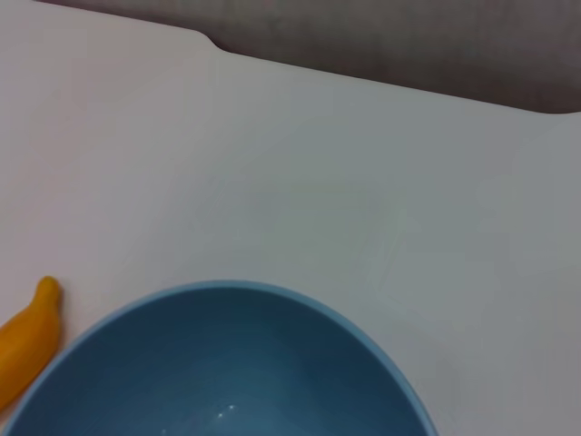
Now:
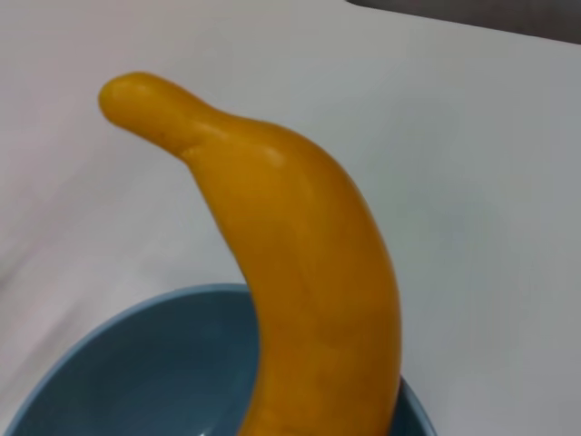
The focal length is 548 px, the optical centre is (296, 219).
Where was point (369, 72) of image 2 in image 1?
[225, 100]
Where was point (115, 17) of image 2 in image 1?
[11, 52]
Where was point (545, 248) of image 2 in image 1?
[340, 228]
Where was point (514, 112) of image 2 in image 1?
[332, 131]
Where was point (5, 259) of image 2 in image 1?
out of view
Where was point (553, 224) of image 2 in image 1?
[348, 211]
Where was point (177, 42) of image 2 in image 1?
[64, 73]
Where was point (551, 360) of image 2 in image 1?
[333, 306]
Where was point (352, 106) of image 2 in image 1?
[208, 125]
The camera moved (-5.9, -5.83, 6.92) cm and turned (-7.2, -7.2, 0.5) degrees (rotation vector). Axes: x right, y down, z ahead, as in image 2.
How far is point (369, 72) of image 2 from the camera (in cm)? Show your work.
Match in image 1: (225, 100)
Lens distortion: small
With the camera's turn undone = (225, 100) rotated by (7.2, 7.2, -0.5) degrees = (292, 27)
Shift in x = 292 - 369 = -77 px
Pixels from centre = 292 - 296 = -4 px
Depth = (focal length * move right - pixels from centre * move ahead) / shift = (548 * (-5.9) - (-4) * 6.92) / (-77) = (-3233.2 - (-27.68)) / (-77) = -3205.52 / (-77) = 41.6 cm
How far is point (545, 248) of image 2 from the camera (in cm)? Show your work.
Match in image 1: (340, 228)
Lens distortion: small
With the camera's turn undone = (340, 228) rotated by (7.2, 7.2, -0.5) degrees = (411, 158)
Shift in x = 411 - 545 = -134 px
Pixels from centre = 411 - 296 = 115 px
Depth = (focal length * move right - pixels from centre * move ahead) / shift = (548 * (-5.9) - 115 * 6.92) / (-134) = (-3233.2 - 795.8) / (-134) = -4029 / (-134) = 30.1 cm
